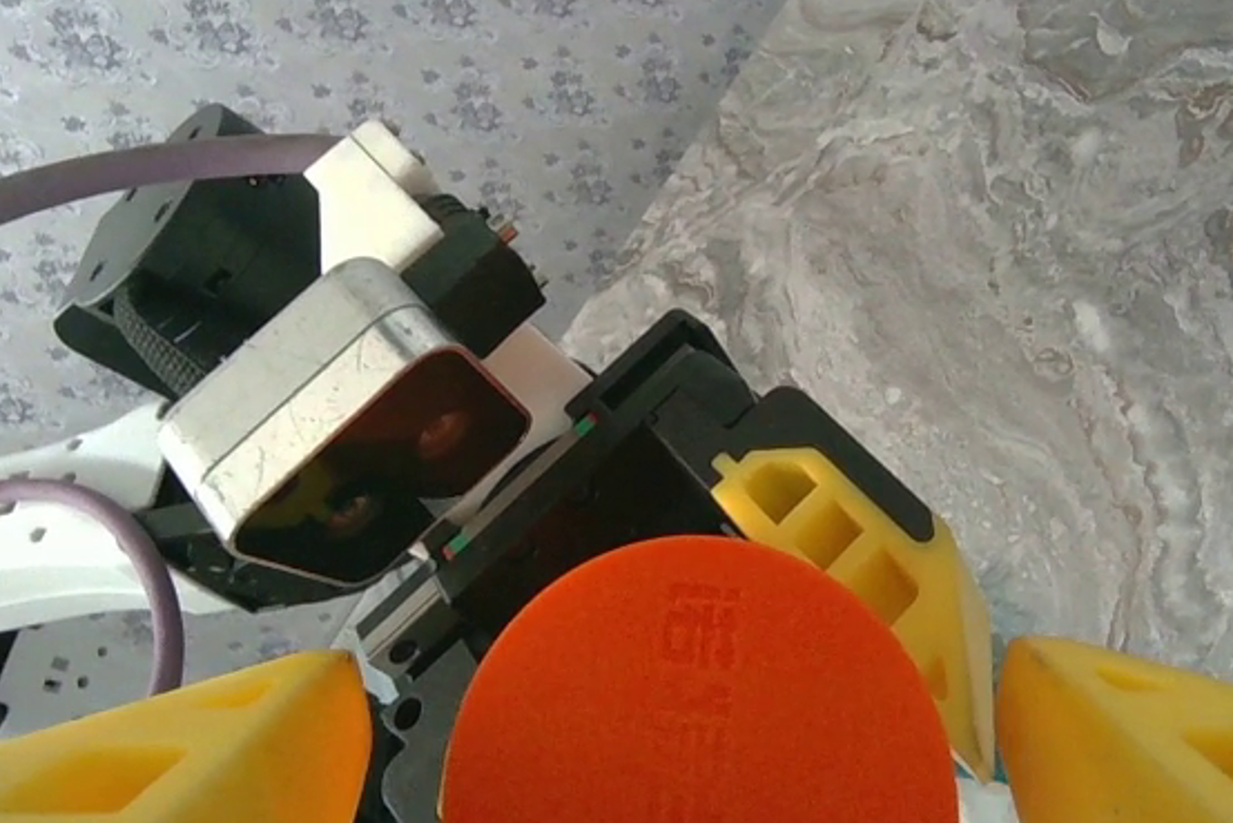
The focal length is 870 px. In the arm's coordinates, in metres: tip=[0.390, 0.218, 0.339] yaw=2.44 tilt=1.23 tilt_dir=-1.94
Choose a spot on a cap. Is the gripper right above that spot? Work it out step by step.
Cap: at (701, 701)
Going straight down, the gripper lands at: (681, 685)
Error right in the picture ≈ 0.008 m
Error up in the picture ≈ -0.005 m
Picture right, in the arm's axes = (cos(yaw), sin(yaw)) = (cos(2.44), sin(2.44)) = (-0.764, 0.645)
Picture up, in the arm's axes = (-sin(yaw), cos(yaw)) = (-0.645, -0.764)
Move = error right × picture right + error up × picture up = 0.008 × (-0.764, 0.645) + (-0.005) × (-0.645, -0.764) = (-0.003, 0.009) m
New position = tip + move = (0.390, 0.218) + (-0.003, 0.009) = (0.387, 0.227) m
Length of the move = √((-0.003)² + 0.009²) = 0.009 m
Lined up (within 0.02 m)? 0.009 < 0.02, so yes
